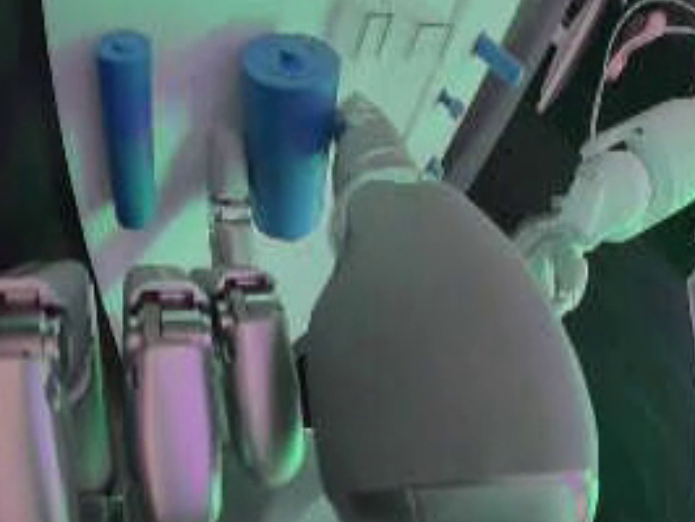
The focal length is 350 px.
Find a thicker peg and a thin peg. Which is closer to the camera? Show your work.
Thicker peg: at (288, 129), depth: about 11.4 cm
Thin peg: at (124, 123), depth: about 8.2 cm
Depths: 8.2 < 11.4
Closer to the camera: thin peg
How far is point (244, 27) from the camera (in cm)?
11.1
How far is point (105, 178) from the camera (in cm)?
10.6
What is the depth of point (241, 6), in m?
0.105
